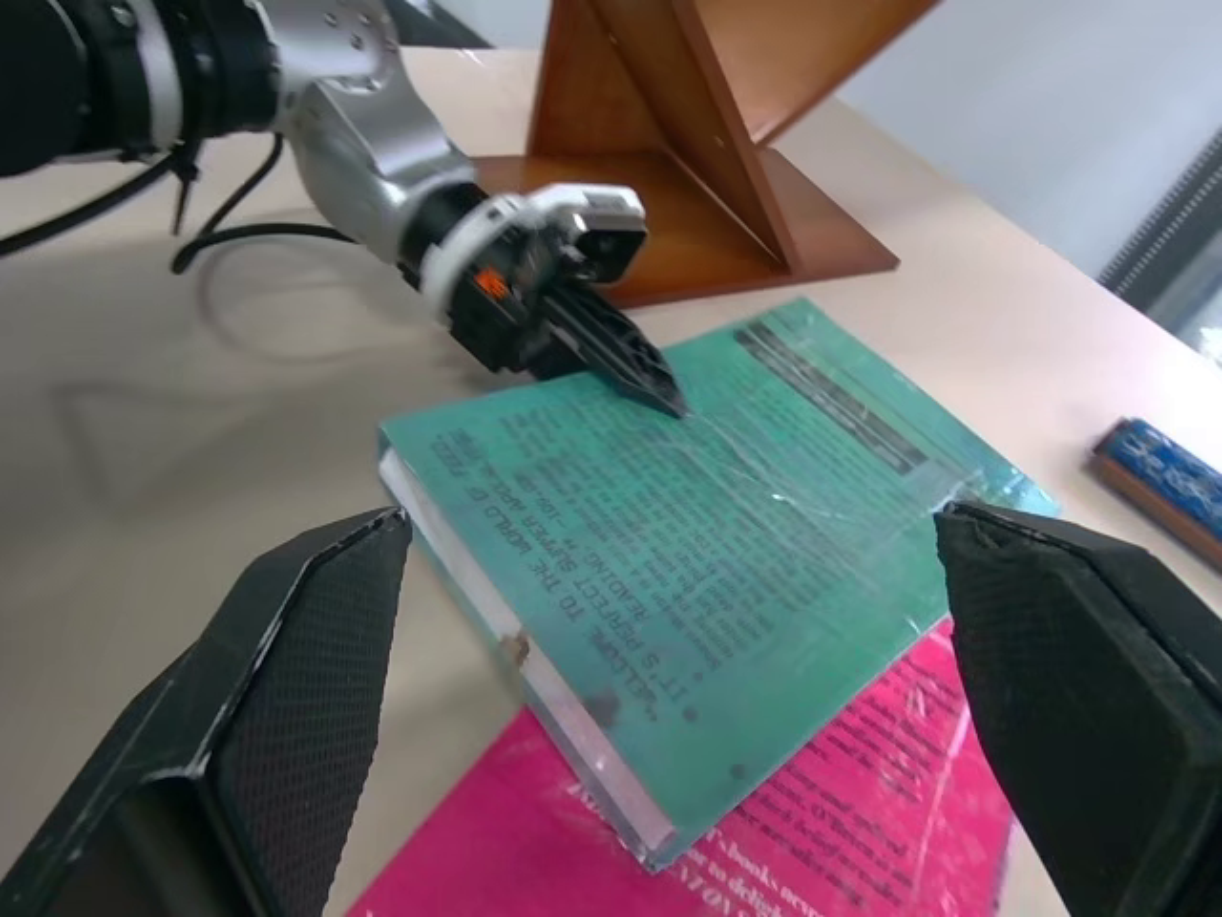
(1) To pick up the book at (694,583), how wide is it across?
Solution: Close to 160 mm.
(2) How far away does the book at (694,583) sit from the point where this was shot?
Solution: 253 mm.
